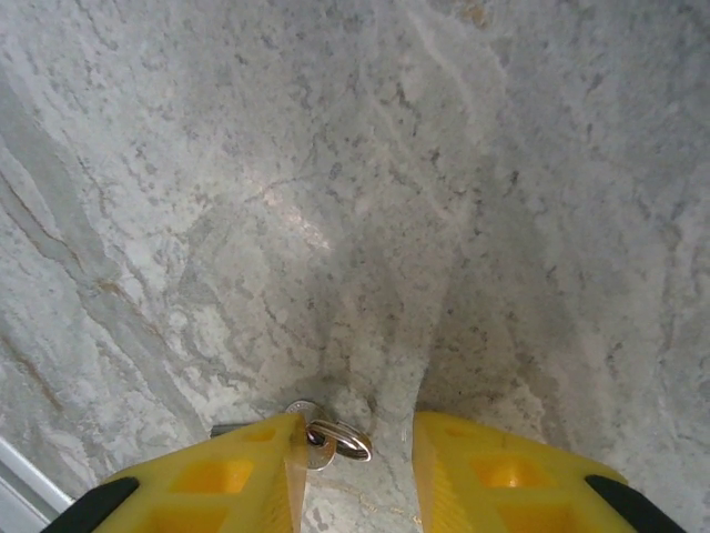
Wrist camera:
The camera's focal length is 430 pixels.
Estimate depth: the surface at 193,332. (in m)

approximately 0.100 m

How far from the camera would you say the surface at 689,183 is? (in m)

approximately 0.067 m

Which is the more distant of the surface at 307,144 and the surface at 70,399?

the surface at 70,399

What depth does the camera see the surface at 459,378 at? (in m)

approximately 0.087 m

